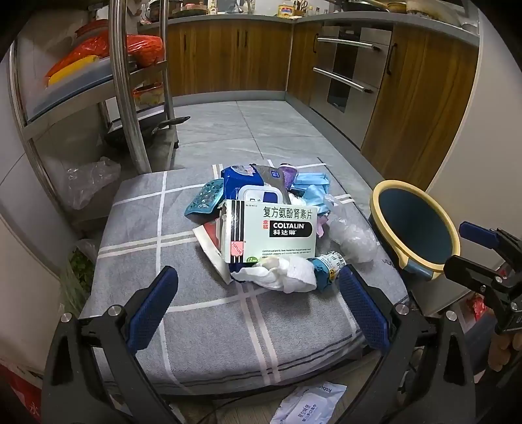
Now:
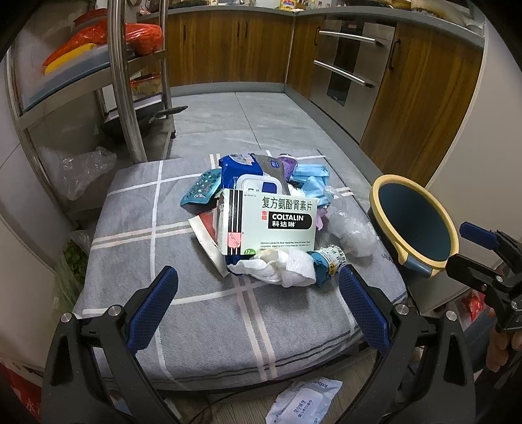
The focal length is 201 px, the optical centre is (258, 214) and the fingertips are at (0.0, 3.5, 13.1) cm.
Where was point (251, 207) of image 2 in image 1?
[252, 217]
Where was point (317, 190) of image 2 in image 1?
[317, 199]
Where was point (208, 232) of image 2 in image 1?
[212, 241]
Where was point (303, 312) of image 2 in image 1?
[305, 317]
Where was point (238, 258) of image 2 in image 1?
[241, 266]
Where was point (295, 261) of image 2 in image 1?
[295, 267]
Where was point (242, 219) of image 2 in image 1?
[245, 229]
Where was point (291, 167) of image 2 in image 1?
[292, 177]
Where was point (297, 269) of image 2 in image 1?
[298, 276]
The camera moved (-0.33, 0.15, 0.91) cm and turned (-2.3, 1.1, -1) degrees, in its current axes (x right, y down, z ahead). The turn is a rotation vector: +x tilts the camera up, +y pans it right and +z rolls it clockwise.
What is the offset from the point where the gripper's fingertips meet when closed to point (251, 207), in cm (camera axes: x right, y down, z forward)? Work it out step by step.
Match in image 1: (252, 217)
Lens distortion: small
Corrected for the turn = (252, 217) rotated by (2.3, -1.1, 1) degrees = (248, 209)
Shift in x = 248 - 251 = -3 px, too small to triangulate
Estimated depth ≈ 22.1 cm
Right of the camera = (x - centre x) × depth / focal length = (251 - 258) × 22.1 / 201 = -0.8 cm
Down from the camera = (y - centre y) × depth / focal length = (207 - 214) × 22.1 / 201 = -0.8 cm
From the fingertips = (right, down, depth) - fingertips = (-0.8, -0.8, 22.1) - (0.0, 3.5, 13.1) = (-0.8, -4.3, 9.0) cm
If I closed now, would that point be between the fingertips? no
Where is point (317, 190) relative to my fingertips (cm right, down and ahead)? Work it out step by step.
Match in image 1: (317, 199)
Lens distortion: small
Corrected for the turn = (317, 199) rotated by (2.3, -1.1, 1) degrees = (313, 192)
Shift in x = 313 - 317 = -4 px, too small to triangulate
Estimated depth ≈ 29.9 cm
Right of the camera ≈ 9.1 cm
Down from the camera ≈ -3.6 cm
From the fingertips = (right, down, depth) - fingertips = (9.1, -3.6, 29.9) - (0.0, 3.5, 13.1) = (9.1, -7.1, 16.8) cm
If I closed now, would that point be between the fingertips? no
